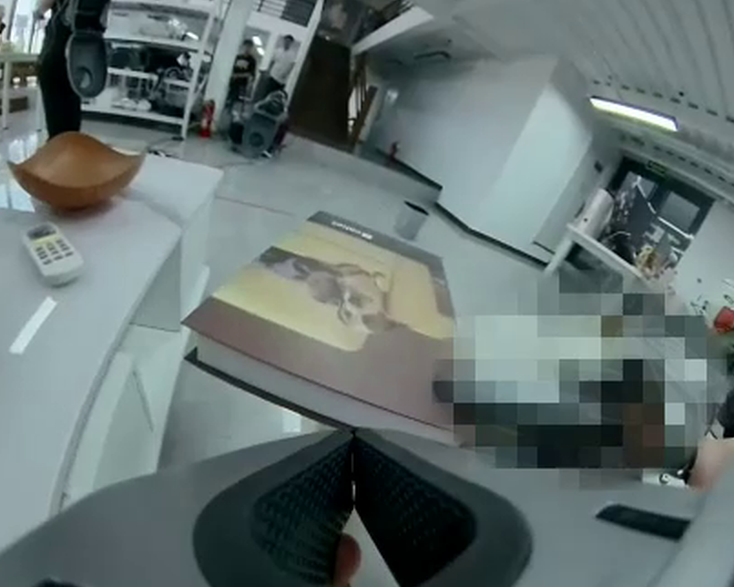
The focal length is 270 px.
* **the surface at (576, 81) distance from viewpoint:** 108.5 in
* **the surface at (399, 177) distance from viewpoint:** 159.9 in
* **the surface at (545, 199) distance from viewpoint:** 147.7 in
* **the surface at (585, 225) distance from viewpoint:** 61.0 in
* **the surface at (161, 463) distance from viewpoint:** 16.6 in
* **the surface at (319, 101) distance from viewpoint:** 180.0 in
